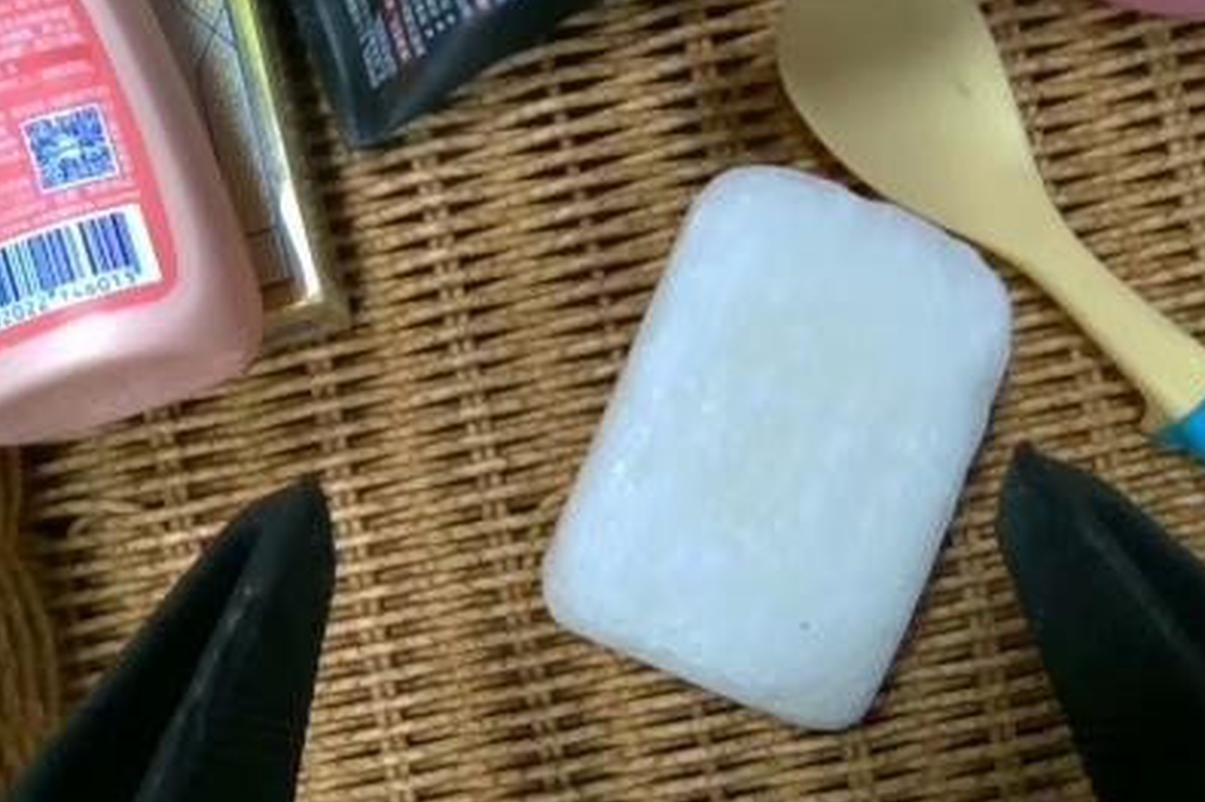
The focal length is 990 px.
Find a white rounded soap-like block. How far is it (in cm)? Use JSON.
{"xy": [782, 446], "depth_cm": 15.7}
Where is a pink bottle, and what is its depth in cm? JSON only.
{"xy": [59, 263], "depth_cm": 13.6}
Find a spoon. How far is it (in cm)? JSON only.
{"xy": [892, 65], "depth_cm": 18.2}
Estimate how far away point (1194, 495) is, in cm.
18.2
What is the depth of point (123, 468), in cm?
18.9
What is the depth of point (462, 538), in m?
0.187
